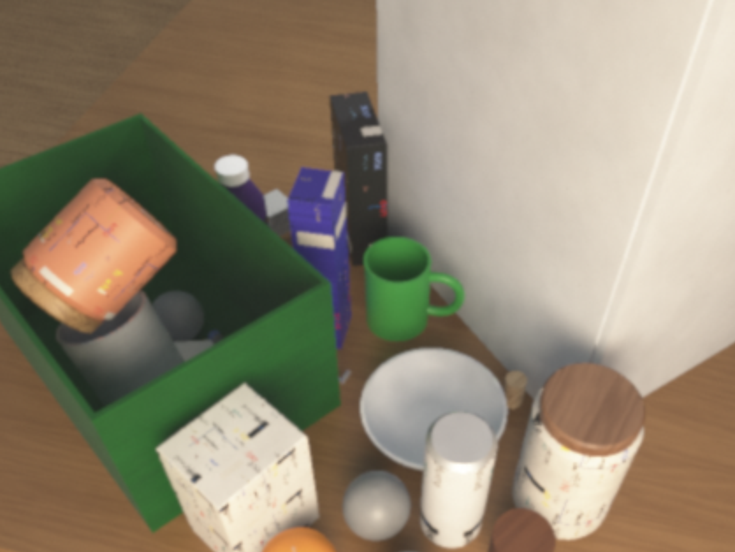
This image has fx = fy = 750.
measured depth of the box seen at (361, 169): 76.0 cm
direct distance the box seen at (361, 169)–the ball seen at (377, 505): 33.6 cm
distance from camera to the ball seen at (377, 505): 58.7 cm
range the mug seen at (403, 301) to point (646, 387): 25.2 cm
